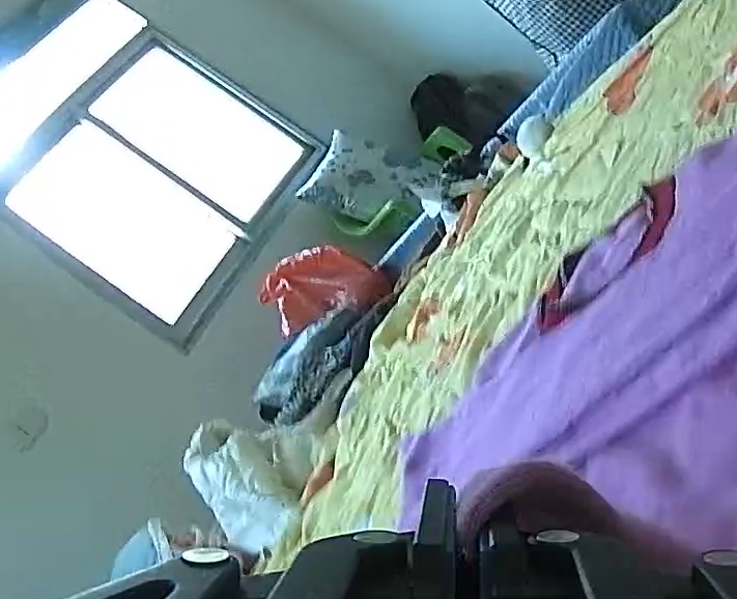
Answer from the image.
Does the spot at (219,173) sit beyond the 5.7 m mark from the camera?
no

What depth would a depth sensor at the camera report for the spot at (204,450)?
1.3 m

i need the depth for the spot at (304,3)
3.5 m

